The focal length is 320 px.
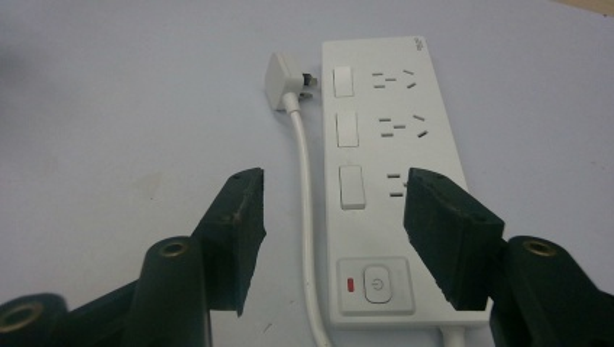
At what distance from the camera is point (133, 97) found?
27.8 cm

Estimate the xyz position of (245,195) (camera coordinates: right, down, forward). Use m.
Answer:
(-0.016, 0.006, 0.082)

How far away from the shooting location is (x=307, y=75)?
262 mm

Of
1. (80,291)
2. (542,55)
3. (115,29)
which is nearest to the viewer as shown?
(80,291)

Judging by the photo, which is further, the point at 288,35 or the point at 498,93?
the point at 288,35

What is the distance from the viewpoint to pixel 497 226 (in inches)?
2.73

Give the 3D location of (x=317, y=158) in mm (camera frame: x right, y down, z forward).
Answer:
(8, -11, 235)

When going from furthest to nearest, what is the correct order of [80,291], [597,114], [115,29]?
[115,29] > [597,114] > [80,291]

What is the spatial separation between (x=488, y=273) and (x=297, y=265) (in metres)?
0.138

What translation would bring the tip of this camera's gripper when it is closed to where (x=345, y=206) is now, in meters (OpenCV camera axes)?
(0.014, 0.013, 0.074)

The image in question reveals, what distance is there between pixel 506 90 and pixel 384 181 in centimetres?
14.9

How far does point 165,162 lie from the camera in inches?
9.52

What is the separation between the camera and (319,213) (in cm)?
21.2

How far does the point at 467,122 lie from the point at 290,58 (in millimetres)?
145

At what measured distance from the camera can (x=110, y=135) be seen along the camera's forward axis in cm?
25.9

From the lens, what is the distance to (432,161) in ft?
0.649

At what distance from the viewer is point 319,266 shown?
194 mm

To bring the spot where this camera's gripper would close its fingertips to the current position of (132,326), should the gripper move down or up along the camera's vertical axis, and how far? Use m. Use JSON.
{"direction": "down", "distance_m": 0.017}

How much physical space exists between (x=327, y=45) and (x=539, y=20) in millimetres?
207

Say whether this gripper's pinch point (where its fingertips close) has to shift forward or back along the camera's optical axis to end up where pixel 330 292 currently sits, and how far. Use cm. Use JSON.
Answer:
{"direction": "forward", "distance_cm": 5.2}

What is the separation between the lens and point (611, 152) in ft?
0.723

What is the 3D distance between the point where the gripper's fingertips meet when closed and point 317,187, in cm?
11.0

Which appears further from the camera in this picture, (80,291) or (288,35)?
(288,35)

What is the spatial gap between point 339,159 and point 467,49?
0.176 metres

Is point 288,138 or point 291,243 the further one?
point 288,138

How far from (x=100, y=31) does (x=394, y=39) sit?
11.92 inches

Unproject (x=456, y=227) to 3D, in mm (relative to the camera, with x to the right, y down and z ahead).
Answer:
(35, 13, 73)
